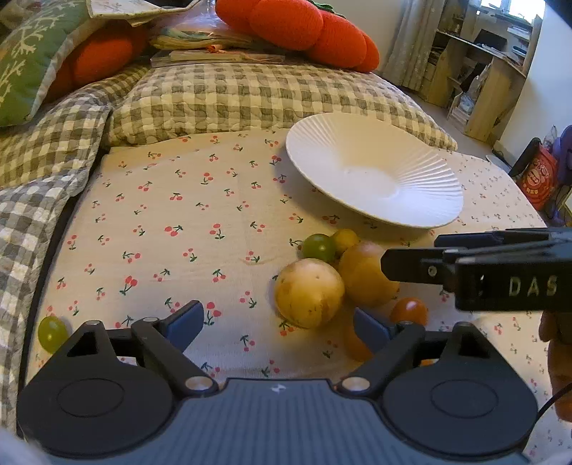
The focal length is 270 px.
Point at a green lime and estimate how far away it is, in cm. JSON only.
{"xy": [318, 246], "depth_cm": 21.5}
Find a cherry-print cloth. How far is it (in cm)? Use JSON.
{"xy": [203, 217], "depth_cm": 24.8}
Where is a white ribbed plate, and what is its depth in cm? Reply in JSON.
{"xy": [364, 162], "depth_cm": 31.9}
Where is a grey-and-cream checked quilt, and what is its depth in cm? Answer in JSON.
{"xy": [189, 99], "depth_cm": 30.2}
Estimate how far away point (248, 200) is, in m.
0.265
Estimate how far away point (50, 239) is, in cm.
19.2
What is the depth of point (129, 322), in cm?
17.6
